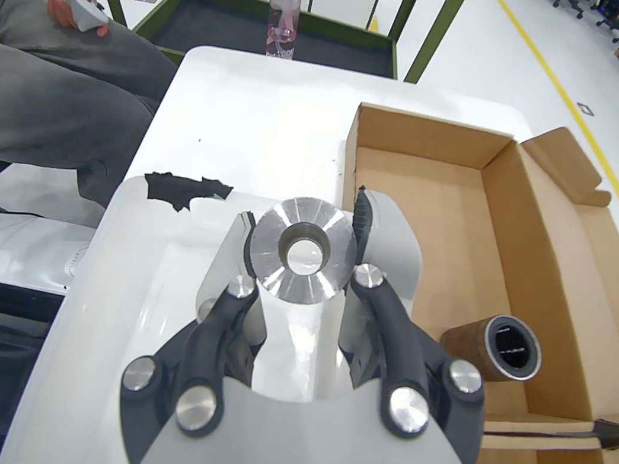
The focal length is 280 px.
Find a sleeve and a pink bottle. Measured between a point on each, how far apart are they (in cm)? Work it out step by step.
Sleeve: at (494, 348), depth ≈ 22.2 cm
Pink bottle: at (284, 10), depth ≈ 65.8 cm
Gap in the image plane ≈ 63.3 cm
Depth gap = 65.8 - 22.2 = 43.6 cm
Straight-line distance = sqrt(gap in the image plane^2 + depth gap^2) = sqrt(63.3^2 + 43.6^2) = 76.9 cm
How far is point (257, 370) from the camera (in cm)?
25.5
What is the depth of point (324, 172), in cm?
37.4
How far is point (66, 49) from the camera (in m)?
0.476
